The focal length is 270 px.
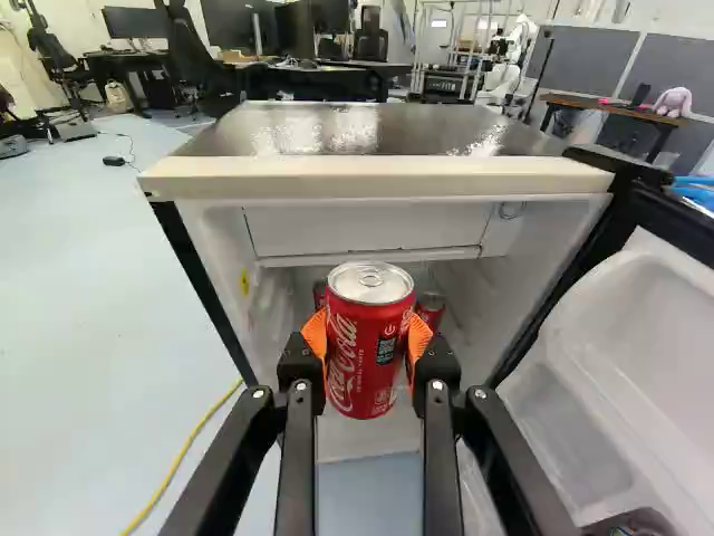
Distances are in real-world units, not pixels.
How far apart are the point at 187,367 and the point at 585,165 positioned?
1146 mm

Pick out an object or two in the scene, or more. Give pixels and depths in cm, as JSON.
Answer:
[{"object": "open fridge", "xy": [379, 176], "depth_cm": 23.1}]

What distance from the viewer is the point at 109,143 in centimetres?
289.8

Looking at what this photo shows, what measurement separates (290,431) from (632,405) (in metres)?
0.335

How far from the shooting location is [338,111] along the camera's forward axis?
0.448 metres

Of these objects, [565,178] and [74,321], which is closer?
[565,178]

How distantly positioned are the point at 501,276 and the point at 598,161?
0.708ft

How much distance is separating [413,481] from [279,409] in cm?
78.4

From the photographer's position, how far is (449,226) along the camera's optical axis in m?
0.379

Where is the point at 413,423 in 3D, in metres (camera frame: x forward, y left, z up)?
(0.781, -0.133, -0.424)

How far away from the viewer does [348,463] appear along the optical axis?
73.3cm

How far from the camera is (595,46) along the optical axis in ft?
7.143

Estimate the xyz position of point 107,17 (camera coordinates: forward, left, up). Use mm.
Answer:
(2873, 3028, 3044)

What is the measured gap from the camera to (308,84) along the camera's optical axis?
1690mm

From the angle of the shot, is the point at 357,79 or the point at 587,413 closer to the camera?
the point at 587,413

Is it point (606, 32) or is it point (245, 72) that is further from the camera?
point (606, 32)

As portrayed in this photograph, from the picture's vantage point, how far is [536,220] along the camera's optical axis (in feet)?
1.192

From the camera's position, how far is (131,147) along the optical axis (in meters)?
2.779
